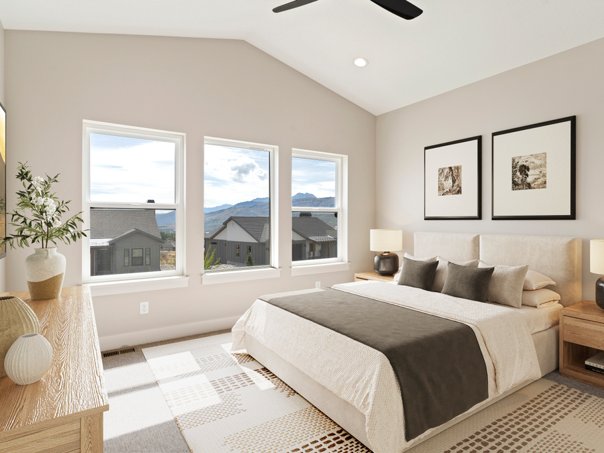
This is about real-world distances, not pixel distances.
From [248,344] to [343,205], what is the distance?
2.44 metres

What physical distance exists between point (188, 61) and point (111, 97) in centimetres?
86

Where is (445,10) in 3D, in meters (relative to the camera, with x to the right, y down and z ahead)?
(1.20, -1.81, 2.97)

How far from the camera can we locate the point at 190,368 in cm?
301

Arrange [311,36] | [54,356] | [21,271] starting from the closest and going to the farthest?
[54,356], [21,271], [311,36]

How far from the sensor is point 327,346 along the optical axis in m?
2.21

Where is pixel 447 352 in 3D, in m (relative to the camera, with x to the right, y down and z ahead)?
(0.84, 0.72, 2.04)

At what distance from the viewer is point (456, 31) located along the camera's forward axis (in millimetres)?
3188

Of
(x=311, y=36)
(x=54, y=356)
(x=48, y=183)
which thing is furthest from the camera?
(x=311, y=36)

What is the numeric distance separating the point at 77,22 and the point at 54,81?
530mm

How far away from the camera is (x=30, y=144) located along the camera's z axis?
3100 mm

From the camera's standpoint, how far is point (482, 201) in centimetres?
388

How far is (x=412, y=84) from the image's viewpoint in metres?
4.16

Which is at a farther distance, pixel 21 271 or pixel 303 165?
pixel 303 165

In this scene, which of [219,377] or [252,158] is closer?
[219,377]

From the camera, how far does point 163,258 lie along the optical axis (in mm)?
3816

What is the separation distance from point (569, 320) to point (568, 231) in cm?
90

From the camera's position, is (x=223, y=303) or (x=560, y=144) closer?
(x=560, y=144)

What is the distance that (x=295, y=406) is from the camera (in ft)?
7.83

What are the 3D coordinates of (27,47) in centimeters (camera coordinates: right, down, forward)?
(-226, -148, 308)

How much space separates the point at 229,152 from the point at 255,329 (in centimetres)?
213

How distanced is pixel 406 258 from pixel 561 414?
1891 millimetres

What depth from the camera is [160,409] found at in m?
2.39
